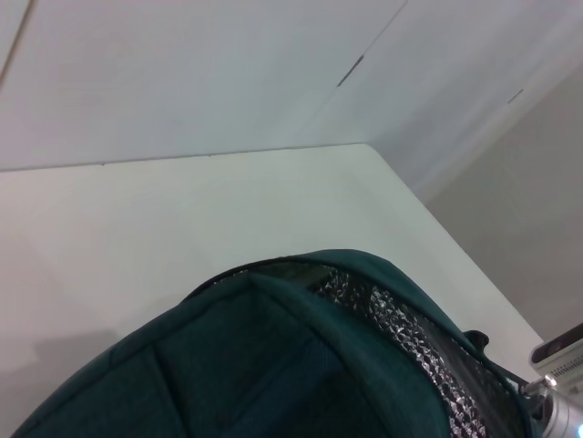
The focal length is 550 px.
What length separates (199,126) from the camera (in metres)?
0.528

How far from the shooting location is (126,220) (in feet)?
1.505

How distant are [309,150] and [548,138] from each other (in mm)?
1008

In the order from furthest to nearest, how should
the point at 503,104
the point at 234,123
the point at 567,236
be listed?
the point at 567,236, the point at 503,104, the point at 234,123

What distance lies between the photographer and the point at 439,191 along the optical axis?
5.473 feet

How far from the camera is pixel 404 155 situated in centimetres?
108.0

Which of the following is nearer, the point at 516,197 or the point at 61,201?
the point at 61,201

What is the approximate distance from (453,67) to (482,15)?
10.8 centimetres

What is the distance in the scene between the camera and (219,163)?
23.32 inches

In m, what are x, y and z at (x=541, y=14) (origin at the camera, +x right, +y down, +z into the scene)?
(0.391, -0.317, 0.856)

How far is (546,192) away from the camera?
1.519m

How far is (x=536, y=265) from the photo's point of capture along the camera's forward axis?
1576mm

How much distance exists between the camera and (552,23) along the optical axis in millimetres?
928

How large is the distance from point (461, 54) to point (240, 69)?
42.6 centimetres

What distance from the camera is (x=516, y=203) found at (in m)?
1.567

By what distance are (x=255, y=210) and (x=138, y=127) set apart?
159mm

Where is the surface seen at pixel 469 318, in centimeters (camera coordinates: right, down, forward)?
(23.7, 12.4, 71.9)

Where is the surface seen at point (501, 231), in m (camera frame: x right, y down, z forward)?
(0.620, 0.028, 1.606)

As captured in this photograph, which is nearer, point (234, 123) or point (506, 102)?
point (234, 123)

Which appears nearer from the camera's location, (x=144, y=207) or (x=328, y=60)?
(x=144, y=207)

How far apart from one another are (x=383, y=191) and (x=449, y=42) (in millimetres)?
217

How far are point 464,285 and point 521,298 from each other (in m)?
0.964

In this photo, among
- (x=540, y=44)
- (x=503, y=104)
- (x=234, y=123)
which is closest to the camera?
(x=234, y=123)
